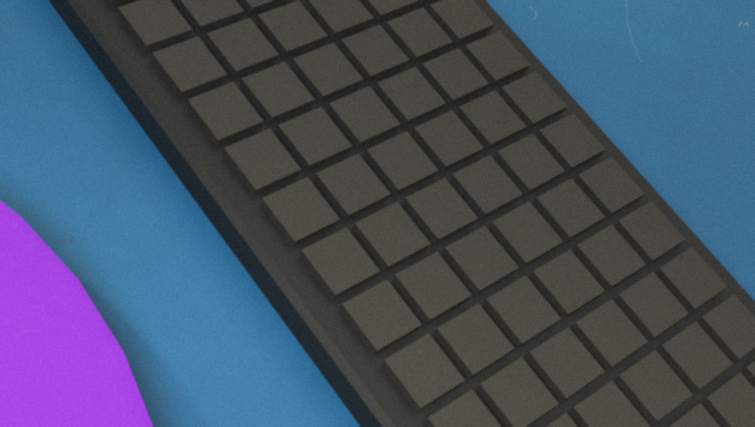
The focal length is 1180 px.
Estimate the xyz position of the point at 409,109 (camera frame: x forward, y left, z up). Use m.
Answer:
(0.359, -0.010, 0.032)

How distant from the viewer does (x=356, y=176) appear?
1.113 ft

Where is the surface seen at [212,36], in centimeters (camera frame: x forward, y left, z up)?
(35.3, 5.0, 5.3)

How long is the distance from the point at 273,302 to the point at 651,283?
113 mm

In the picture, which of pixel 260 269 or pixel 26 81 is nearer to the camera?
pixel 260 269

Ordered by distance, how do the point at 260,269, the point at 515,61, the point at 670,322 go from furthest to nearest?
1. the point at 515,61
2. the point at 670,322
3. the point at 260,269

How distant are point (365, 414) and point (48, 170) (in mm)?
113

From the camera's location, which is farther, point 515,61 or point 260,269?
point 515,61

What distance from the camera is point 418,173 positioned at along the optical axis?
0.347 metres

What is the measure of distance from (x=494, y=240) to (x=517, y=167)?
0.030m

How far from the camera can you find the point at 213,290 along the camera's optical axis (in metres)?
0.325

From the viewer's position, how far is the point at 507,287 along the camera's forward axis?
13.10 inches

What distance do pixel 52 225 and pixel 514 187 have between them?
0.441 feet

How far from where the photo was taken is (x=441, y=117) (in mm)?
361

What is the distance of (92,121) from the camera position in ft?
1.129

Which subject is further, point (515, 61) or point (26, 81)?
point (515, 61)

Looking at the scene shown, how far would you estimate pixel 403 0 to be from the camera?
1.264 feet

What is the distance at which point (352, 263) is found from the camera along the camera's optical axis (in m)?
0.322

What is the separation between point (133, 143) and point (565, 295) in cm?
13.3

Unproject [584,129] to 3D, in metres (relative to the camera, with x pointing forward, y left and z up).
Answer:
(0.376, -0.066, 0.027)

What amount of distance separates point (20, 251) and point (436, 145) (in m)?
0.127

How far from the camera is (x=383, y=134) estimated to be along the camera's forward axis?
0.353 metres

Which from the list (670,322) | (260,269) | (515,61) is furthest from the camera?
(515,61)
